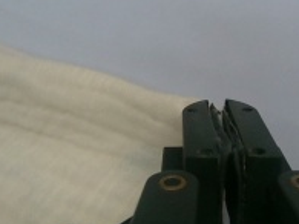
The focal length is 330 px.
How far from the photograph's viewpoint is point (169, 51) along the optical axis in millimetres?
151

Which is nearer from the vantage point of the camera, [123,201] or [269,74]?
[123,201]

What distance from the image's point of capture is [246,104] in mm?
100

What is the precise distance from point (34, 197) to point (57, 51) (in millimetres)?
69

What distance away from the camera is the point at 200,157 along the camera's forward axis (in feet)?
0.252

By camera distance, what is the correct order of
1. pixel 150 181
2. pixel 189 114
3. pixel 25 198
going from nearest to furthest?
pixel 150 181 < pixel 189 114 < pixel 25 198

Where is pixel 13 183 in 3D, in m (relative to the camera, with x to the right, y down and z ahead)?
(-0.050, 0.027, 0.131)

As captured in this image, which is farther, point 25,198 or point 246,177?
point 25,198

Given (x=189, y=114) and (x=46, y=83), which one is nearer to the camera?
(x=189, y=114)

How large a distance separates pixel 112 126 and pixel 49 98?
31 millimetres

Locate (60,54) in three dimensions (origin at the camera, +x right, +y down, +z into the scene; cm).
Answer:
(-4.1, -2.7, 16.1)

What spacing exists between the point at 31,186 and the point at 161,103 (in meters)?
0.057

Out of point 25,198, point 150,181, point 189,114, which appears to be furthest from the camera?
point 25,198

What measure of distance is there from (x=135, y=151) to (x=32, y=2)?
0.376 feet

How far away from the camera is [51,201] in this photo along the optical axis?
12.5cm

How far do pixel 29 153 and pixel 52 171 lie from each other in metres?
0.013

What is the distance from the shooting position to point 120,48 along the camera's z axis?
15.7 cm

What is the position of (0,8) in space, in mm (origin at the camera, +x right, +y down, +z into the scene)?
(-77, -55, 184)

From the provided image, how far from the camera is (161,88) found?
0.142 meters

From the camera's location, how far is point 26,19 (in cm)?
17.7

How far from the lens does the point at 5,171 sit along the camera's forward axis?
0.135 metres

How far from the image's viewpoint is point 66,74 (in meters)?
0.154

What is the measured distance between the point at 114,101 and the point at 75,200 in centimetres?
4.1
